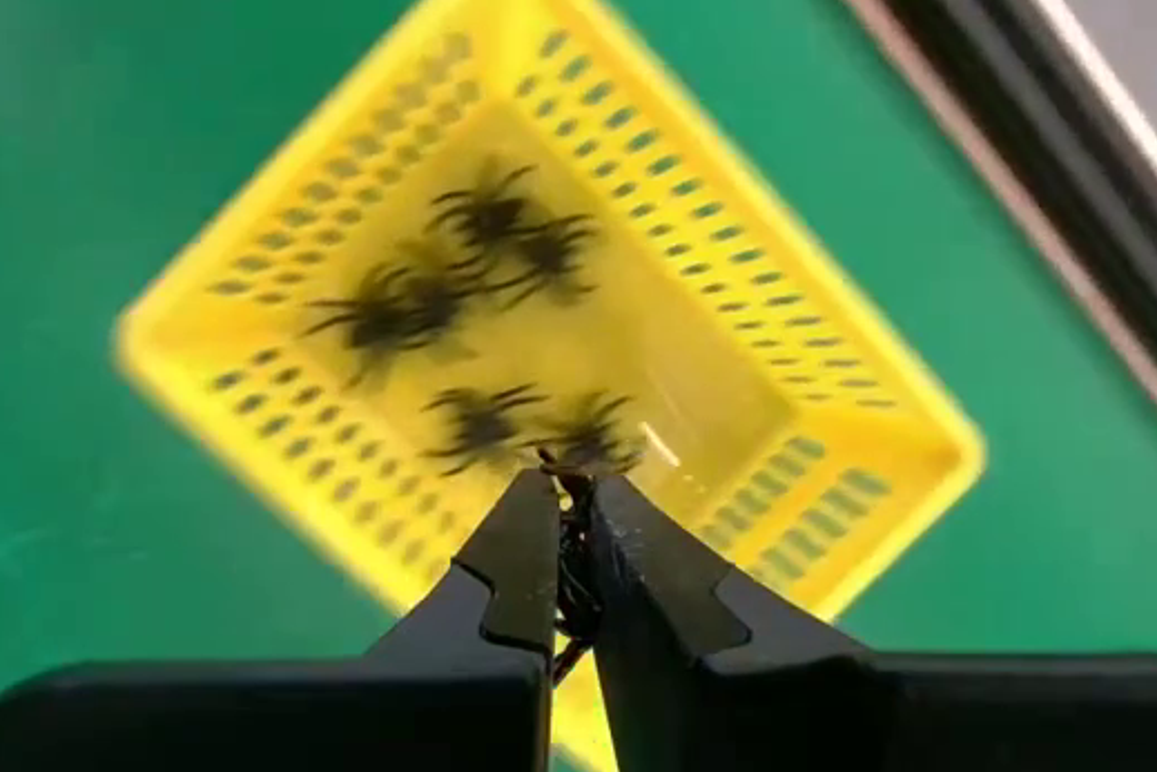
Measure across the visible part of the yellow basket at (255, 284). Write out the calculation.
Actual size ~ 15.0 cm
Opposite edges: (302, 127), (818, 614)
Size in pixels = sqrt((818 - 302)**2 + (614 - 127)**2) = 710 px
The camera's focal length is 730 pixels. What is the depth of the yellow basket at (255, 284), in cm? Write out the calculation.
Depth = focal length * actual size / size in pixels = 730 * 15.0 / 710 = 15.4 cm
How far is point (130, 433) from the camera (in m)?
0.198
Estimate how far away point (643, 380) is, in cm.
20.5
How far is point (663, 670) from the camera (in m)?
0.068
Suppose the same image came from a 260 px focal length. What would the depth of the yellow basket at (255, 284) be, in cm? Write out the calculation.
Depth = focal length * actual size / size in pixels = 260 * 15.0 / 710 = 5.5 cm
